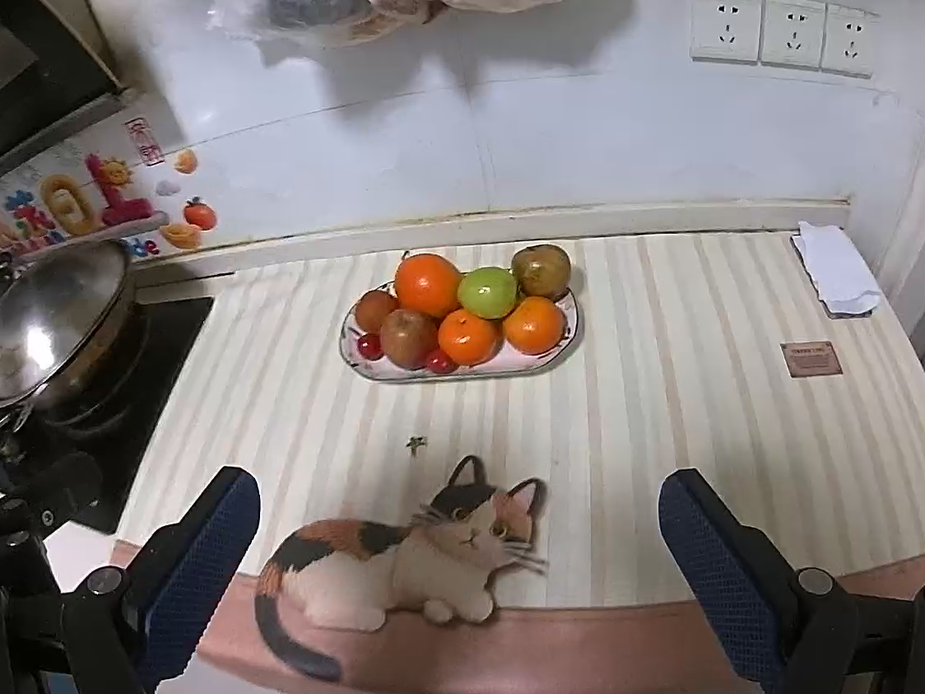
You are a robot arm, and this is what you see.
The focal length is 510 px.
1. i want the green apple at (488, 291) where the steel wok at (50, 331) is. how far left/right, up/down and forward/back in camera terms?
Left: 21.8 in, down: 1.6 in and back: 0.2 in.
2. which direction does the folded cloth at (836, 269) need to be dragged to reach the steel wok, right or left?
Left.
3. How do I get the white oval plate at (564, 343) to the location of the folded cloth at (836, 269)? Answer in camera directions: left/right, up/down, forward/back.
Right: 14.8 in, up: 3.6 in and back: 0.3 in.
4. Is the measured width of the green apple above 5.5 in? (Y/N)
N.
